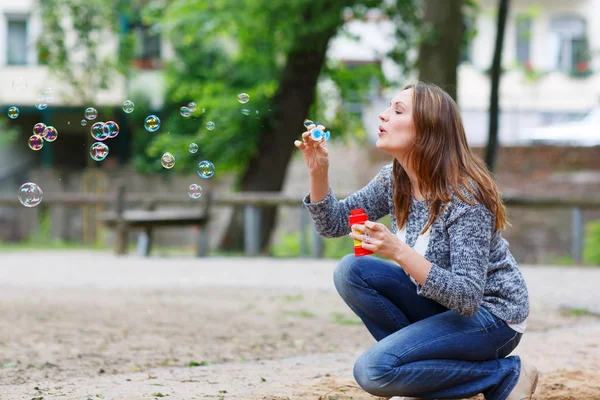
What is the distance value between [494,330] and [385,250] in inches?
30.0

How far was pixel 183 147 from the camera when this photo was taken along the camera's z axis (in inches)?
957

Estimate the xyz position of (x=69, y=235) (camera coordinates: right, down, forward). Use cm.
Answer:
(-499, 77, 3762)

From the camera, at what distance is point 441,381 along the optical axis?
6159mm

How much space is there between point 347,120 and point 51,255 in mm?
6168

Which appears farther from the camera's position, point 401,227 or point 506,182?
point 506,182

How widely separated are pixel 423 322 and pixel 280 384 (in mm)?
1491

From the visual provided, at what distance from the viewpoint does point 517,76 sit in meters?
48.3

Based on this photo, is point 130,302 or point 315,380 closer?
point 315,380

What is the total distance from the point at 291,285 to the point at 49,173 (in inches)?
919

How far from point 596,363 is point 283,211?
26754mm

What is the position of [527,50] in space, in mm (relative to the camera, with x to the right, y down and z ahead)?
(6268, -4119, 47883)

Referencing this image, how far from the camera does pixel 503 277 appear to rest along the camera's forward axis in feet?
20.4

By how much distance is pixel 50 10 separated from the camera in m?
30.4

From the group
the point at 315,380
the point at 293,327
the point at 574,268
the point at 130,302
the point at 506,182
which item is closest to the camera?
the point at 315,380

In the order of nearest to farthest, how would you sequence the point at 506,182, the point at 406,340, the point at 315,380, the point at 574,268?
the point at 406,340 → the point at 315,380 → the point at 574,268 → the point at 506,182

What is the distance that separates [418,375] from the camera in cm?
607

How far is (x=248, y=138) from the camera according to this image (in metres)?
25.7

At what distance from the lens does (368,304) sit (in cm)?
653

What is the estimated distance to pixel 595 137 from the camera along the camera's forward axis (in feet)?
101

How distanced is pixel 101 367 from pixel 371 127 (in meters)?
32.7

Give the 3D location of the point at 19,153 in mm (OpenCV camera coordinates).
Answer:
(-7097, -1177, 43970)

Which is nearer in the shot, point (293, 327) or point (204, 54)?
point (293, 327)
